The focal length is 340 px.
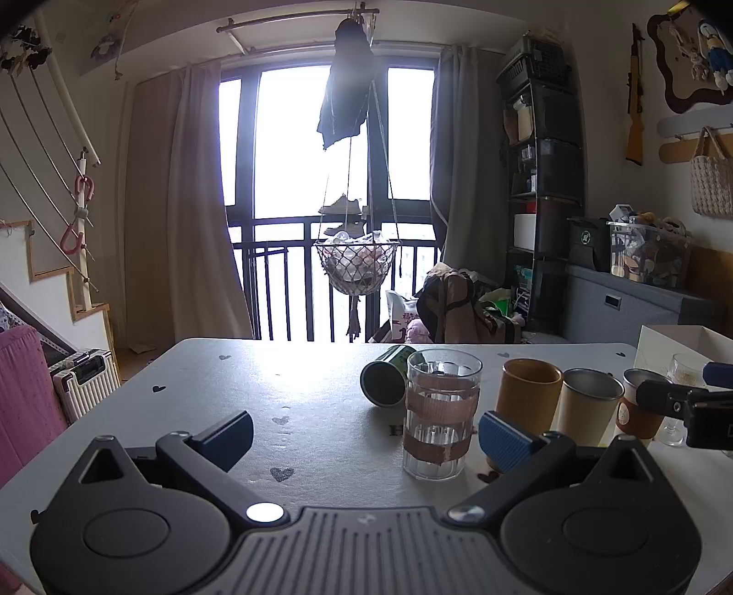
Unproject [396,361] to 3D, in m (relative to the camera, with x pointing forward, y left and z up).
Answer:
(0.472, -0.043, -0.039)

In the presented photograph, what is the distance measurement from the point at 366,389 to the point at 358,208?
1.717 metres

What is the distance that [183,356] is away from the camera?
0.643m

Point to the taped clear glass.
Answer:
(440, 417)

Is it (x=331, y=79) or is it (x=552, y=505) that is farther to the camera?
(x=331, y=79)

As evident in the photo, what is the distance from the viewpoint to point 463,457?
0.334m

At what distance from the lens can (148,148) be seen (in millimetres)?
1700

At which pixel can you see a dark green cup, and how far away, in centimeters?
(387, 375), 47.3 centimeters

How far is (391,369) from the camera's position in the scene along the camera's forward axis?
1.527ft

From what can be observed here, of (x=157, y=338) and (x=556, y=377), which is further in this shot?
(x=157, y=338)

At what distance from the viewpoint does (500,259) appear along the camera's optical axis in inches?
74.20

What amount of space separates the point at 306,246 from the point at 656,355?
6.330 feet

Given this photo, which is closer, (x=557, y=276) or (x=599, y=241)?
(x=599, y=241)

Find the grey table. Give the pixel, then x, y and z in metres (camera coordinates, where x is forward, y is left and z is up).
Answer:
[293,398], at (0.508, 0.109, -0.099)

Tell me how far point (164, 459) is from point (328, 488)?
27.5cm

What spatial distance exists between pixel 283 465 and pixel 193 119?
7.333ft

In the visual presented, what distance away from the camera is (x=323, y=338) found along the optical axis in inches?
88.25

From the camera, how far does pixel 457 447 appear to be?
0.322m

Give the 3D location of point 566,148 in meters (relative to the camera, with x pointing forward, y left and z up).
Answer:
(1.212, -0.937, 0.863)

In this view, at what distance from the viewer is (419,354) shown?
348mm
